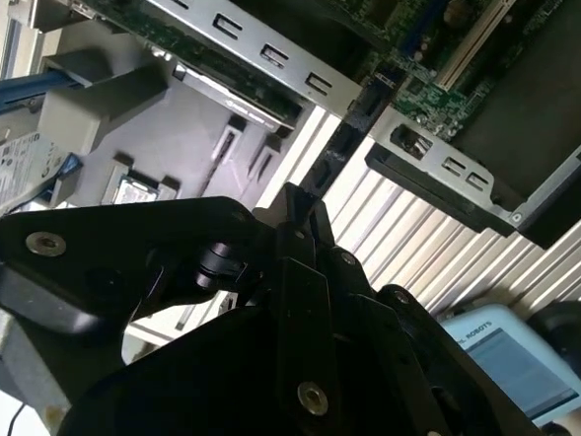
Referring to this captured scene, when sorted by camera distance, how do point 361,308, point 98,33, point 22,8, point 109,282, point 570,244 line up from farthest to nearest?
1. point 570,244
2. point 98,33
3. point 22,8
4. point 361,308
5. point 109,282

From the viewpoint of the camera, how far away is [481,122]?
12.50 inches

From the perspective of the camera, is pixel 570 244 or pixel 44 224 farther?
pixel 570 244

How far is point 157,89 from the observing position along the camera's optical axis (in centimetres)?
31.3

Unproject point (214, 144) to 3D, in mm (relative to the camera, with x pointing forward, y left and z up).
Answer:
(349, 68, 66)

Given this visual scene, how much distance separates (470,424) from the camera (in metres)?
0.085

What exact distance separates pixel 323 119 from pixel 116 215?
27.8 centimetres

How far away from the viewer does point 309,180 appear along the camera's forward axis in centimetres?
15.2

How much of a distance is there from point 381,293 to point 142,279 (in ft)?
0.230

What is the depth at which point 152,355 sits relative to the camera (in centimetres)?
6.6

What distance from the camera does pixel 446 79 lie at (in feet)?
1.012

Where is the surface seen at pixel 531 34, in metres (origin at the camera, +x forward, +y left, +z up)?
(0.301, -0.185, 0.142)

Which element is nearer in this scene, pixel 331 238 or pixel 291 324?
pixel 291 324

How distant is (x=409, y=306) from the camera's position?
11.3 centimetres

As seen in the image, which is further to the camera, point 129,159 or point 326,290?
point 129,159

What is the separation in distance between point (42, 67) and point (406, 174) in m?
0.274

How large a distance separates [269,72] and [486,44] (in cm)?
22.0

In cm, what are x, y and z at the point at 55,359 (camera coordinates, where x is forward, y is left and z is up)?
(6.2, 3.8, -2.3)

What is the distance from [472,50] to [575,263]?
0.898ft

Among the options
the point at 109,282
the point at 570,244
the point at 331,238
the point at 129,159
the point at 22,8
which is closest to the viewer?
the point at 109,282

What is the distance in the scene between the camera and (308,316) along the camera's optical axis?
0.081m

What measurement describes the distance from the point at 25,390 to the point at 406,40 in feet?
1.053

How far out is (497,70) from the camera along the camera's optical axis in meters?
0.312
